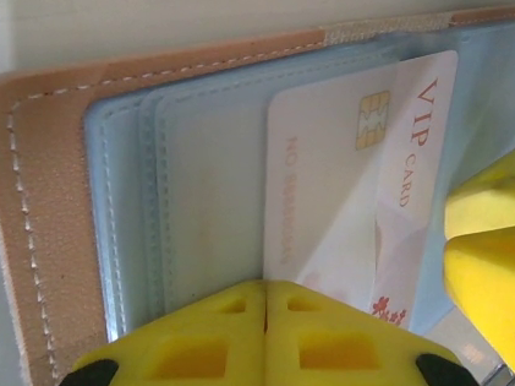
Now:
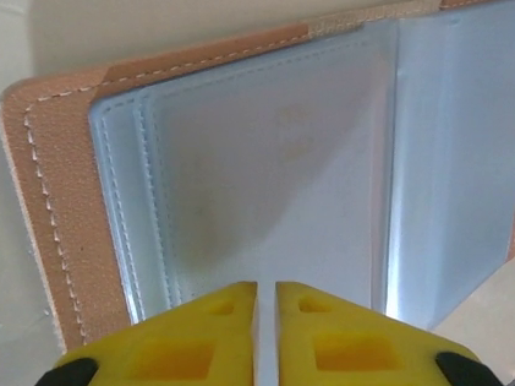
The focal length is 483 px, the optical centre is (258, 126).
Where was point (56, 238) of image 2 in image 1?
moved
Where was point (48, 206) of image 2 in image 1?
moved
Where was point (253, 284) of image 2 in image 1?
on the gripper
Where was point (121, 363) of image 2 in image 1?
on the gripper
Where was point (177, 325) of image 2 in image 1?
on the gripper
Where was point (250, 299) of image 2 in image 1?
on the gripper
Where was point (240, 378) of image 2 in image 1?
on the gripper
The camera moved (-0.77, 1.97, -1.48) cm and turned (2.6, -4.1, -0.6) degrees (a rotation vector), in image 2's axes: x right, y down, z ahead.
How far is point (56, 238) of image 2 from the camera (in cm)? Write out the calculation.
Match in image 1: it moved, so can't triangulate
Estimated depth ~ 7.9 cm
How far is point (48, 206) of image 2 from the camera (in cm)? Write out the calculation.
Match in image 1: it moved, so can't triangulate
Estimated depth ~ 7.7 cm
